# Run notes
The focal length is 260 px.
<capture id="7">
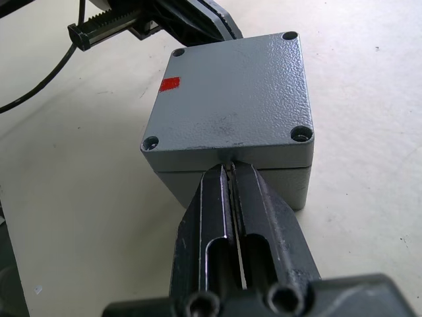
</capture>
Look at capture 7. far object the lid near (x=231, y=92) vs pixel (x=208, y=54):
pixel (x=208, y=54)
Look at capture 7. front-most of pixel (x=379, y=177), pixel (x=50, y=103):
pixel (x=379, y=177)
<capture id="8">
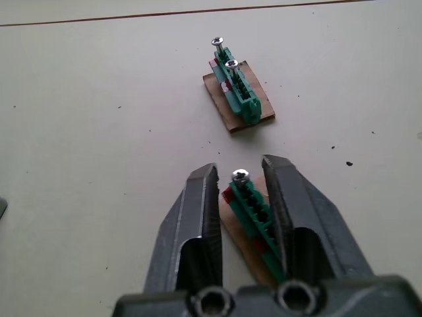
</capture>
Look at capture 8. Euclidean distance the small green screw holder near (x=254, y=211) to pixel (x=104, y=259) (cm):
6.8
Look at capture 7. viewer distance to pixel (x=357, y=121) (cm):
16.1
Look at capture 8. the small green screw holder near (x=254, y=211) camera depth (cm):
10.0
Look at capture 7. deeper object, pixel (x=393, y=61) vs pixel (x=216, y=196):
pixel (x=393, y=61)
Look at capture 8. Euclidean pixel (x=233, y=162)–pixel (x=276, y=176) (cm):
4.4
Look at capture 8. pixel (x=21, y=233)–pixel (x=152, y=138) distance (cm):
8.1
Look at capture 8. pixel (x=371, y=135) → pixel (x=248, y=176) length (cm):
6.7
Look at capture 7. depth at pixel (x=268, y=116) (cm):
9.8
